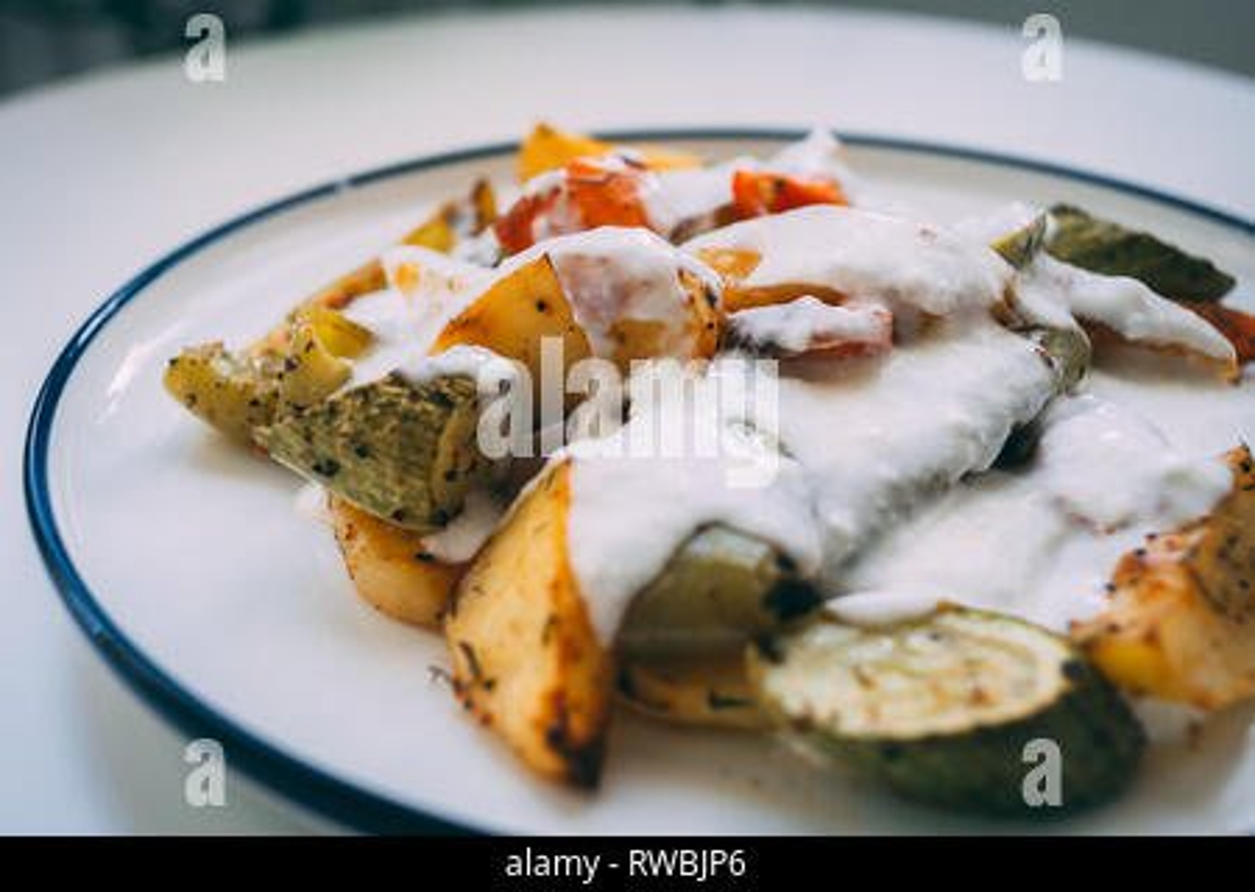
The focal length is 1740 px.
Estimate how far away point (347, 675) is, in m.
0.25
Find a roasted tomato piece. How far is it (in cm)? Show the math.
Pixel: (578, 202)
Endpoints: (497, 232), (653, 177)
Apparent size = √((653 - 497)² + (232 - 177)²) = 165 px
True size ≈ 3.0 cm
Distance = focal length · true size / apparent size = 1740 · 3.0 / 165 = 31.6 cm
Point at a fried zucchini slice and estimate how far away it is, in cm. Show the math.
Pixel: (952, 706)
Endpoints: (751, 670), (1144, 742)
Apparent size = √((1144 - 751)² + (742 - 670)²) = 400 px
True size ≈ 5.2 cm
Distance = focal length · true size / apparent size = 1740 · 5.2 / 400 = 22.6 cm
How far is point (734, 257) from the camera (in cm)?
30.1
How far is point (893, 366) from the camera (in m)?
0.28
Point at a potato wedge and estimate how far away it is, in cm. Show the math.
Pixel: (534, 642)
Endpoints: (514, 508), (553, 776)
Apparent size = √((553 - 514)² + (776 - 508)²) = 271 px
True size ≈ 3.7 cm
Distance = focal length · true size / apparent size = 1740 · 3.7 / 271 = 23.8 cm
